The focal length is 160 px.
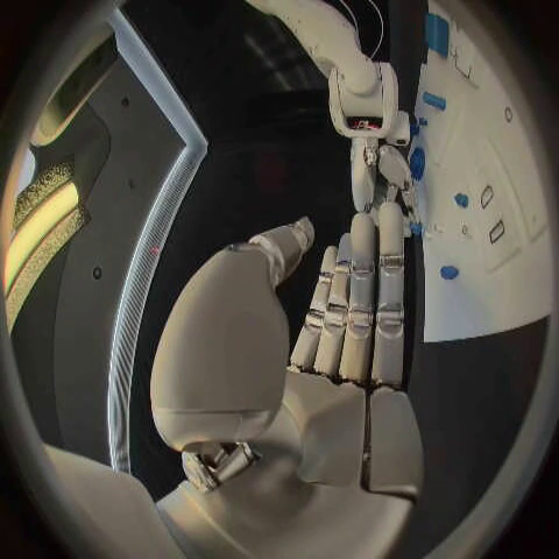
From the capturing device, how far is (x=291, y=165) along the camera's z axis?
3.161 ft

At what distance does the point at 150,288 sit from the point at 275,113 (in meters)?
1.765

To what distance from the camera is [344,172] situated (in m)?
0.804

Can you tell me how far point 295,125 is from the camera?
1087 mm

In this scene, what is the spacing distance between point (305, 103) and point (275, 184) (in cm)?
76.6

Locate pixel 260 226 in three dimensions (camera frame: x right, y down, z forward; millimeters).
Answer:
(-131, -249, 912)

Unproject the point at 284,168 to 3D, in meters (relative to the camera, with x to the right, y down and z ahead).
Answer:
(0.017, -0.605, 0.978)

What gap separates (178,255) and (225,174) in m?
0.693

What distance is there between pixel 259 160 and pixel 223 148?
66.0 centimetres

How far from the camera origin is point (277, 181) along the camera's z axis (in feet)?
3.169

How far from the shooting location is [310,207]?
825 millimetres

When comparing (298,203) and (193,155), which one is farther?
(193,155)

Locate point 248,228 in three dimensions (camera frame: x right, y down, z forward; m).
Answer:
(-0.208, -0.246, 0.940)

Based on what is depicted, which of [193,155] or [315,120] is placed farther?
[193,155]

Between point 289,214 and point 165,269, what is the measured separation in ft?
3.691

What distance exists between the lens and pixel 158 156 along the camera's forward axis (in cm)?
116.6

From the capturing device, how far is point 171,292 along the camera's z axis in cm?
105.2

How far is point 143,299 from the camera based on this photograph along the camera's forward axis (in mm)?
1054

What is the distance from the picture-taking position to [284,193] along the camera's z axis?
3.007 feet

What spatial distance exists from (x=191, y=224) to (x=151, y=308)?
2.309 feet

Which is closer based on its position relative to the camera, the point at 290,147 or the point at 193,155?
the point at 290,147
